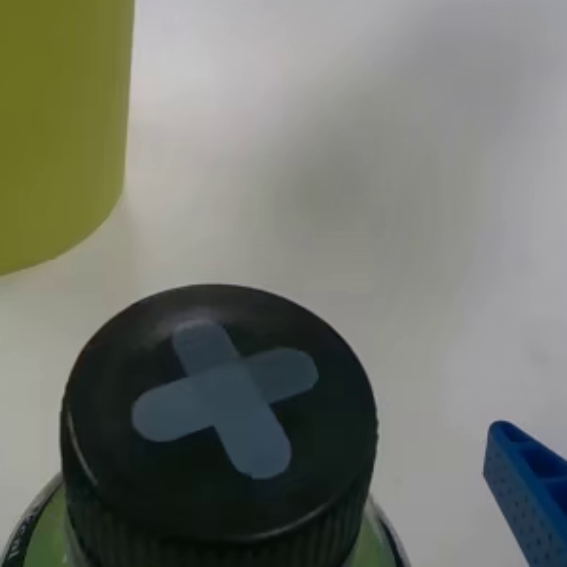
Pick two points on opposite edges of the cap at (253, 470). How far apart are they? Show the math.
True size ≈ 2.8 cm
Endpoints: (63, 470), (372, 470)
Apparent size = 372 - 63 = 309 px
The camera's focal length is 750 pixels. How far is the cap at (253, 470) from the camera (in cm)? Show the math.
Distance from the camera = focal length · true size / apparent size = 750 · 2.8 / 309 = 6.8 cm
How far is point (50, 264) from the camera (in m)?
0.37
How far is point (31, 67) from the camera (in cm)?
29.5
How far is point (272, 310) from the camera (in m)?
0.08
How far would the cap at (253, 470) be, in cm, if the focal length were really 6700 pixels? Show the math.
Distance from the camera = focal length · true size / apparent size = 6700 · 2.8 / 309 = 60.7 cm
